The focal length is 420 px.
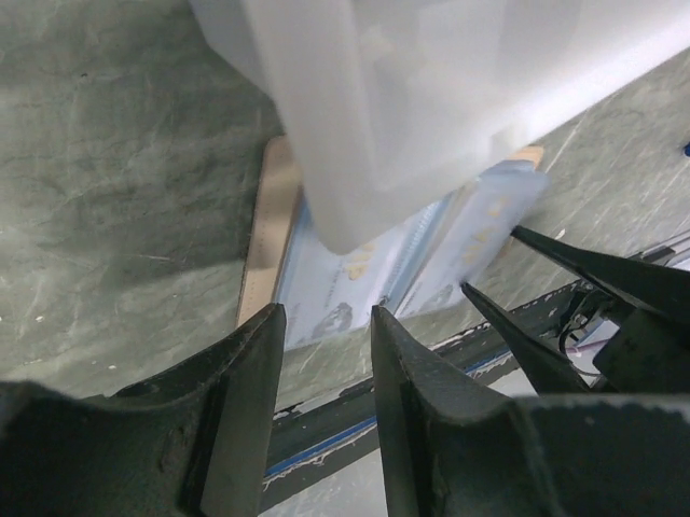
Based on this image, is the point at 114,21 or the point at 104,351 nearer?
the point at 114,21

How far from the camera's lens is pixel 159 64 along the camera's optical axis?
0.351 ft

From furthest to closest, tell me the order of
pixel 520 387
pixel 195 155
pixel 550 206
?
pixel 520 387
pixel 550 206
pixel 195 155

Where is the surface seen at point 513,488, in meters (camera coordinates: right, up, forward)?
(0.014, -0.019, 0.034)

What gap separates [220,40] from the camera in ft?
0.363

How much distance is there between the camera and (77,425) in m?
0.037

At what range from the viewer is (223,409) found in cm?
7.7

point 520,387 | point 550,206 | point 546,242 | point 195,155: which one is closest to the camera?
point 195,155

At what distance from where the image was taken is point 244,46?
0.115 metres

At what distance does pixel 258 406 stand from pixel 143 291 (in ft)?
0.219

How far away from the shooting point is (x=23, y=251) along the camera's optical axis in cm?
11.6

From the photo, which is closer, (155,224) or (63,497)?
(63,497)

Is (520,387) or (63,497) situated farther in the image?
(520,387)

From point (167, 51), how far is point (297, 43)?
0.080 metres

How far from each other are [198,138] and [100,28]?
0.035m

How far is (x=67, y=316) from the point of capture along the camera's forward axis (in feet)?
0.444

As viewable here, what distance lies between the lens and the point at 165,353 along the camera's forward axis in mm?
169

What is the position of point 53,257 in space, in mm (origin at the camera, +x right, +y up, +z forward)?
(-85, 1, 122)

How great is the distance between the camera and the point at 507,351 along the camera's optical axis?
396 mm

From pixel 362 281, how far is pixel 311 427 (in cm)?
13.1

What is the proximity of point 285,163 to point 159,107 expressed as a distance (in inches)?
1.70

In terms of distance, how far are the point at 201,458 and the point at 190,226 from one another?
0.289 feet

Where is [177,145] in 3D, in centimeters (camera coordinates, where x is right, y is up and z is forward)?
(-4.8, 3.4, 12.2)
